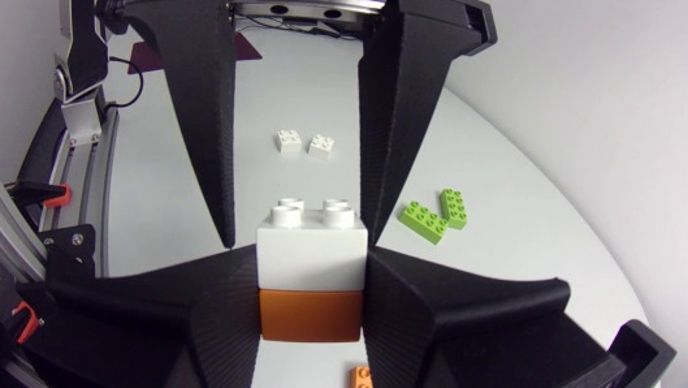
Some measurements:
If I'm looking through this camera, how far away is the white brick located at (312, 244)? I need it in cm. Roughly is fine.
Roughly 8cm
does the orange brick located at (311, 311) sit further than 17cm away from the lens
No
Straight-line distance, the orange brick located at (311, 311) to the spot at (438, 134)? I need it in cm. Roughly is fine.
Roughly 59cm
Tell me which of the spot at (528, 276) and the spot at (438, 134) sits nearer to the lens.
The spot at (528, 276)
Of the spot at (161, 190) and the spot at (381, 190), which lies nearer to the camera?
The spot at (381, 190)
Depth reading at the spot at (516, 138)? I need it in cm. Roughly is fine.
Roughly 70cm
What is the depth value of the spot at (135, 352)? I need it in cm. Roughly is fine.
Roughly 3cm
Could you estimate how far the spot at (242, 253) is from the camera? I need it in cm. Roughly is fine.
Roughly 8cm
